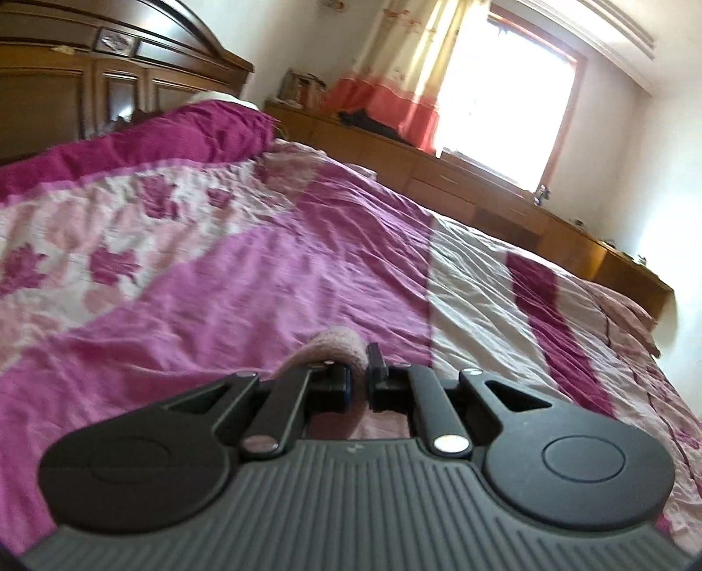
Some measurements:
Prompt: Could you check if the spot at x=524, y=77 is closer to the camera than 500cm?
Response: Yes

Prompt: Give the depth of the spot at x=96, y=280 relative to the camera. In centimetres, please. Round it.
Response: 34cm

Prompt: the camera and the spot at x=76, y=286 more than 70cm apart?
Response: No

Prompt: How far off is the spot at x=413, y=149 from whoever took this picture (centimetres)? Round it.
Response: 223cm

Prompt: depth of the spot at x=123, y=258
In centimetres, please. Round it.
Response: 40cm

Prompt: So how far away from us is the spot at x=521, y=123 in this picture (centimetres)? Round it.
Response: 245cm

